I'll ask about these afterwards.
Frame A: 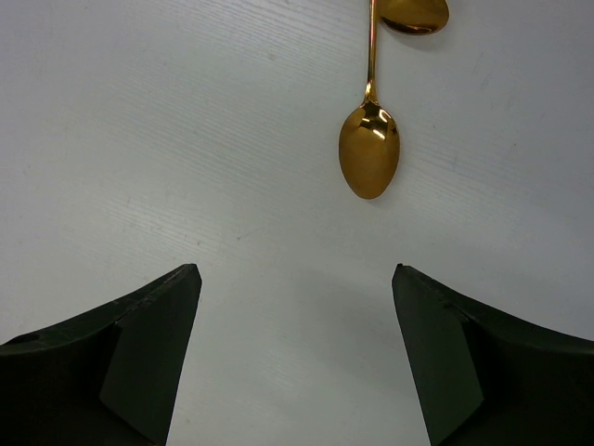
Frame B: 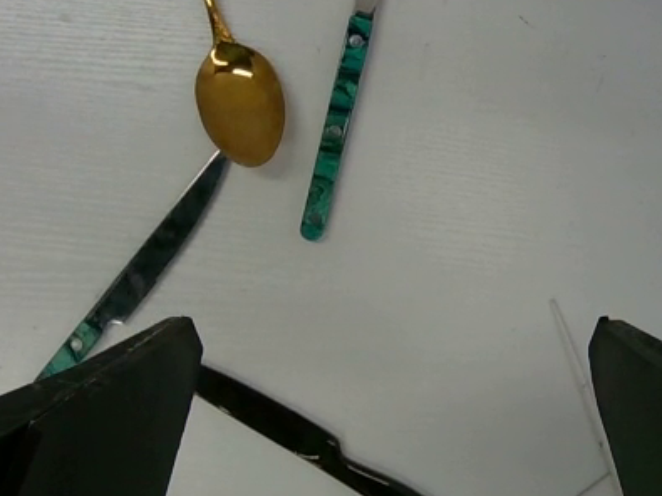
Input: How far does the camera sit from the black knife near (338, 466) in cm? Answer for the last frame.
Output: 35.9 centimeters
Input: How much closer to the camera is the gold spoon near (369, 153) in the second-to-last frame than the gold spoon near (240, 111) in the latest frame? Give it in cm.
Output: 7.4 centimeters
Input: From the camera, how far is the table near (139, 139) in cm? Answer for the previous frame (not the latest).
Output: 29.7 centimeters
